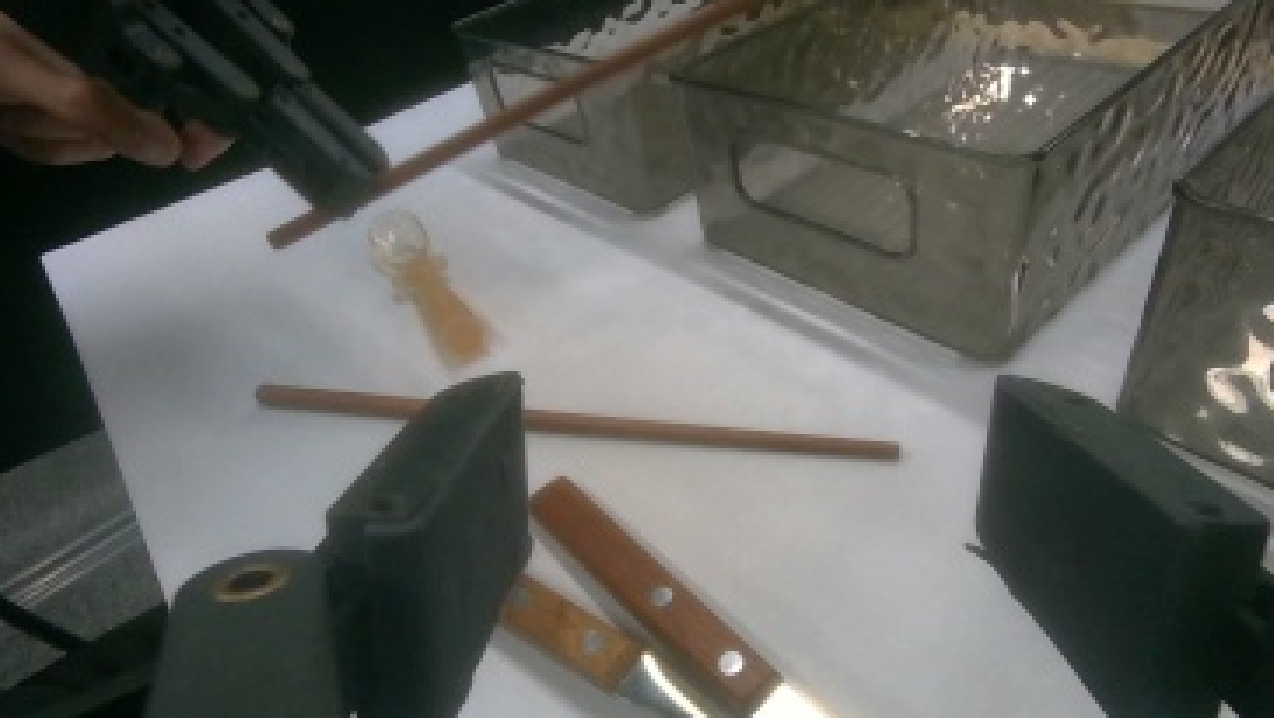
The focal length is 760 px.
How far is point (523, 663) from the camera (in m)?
0.203
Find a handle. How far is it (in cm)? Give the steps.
Position in the image: (733, 674)
Edges: (632, 616), (670, 575)
Span in the image = sqrt((670 - 632)^2 + (616 - 575)^2) = 56 px
Real span: about 1.4 cm
Depth = focal length * real span / span in the image = 760 * 1.4 / 56 = 19.0 cm
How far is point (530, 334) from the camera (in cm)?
31.7
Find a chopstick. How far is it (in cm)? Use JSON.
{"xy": [281, 397], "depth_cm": 30.6}
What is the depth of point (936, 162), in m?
0.223
